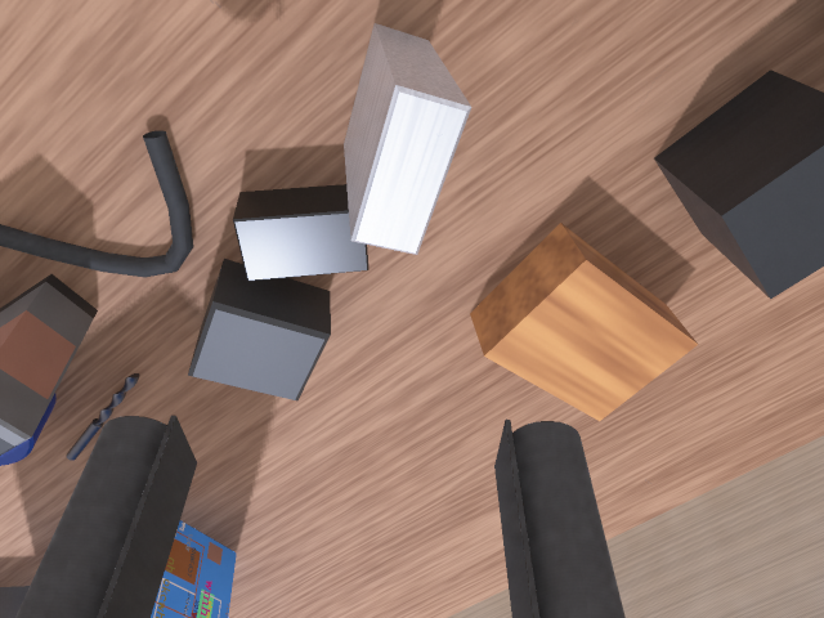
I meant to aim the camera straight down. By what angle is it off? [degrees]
38
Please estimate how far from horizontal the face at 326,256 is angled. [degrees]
0
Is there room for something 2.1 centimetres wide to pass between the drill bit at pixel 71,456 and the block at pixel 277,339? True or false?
True
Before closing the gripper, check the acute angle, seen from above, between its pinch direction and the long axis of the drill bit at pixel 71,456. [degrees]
50
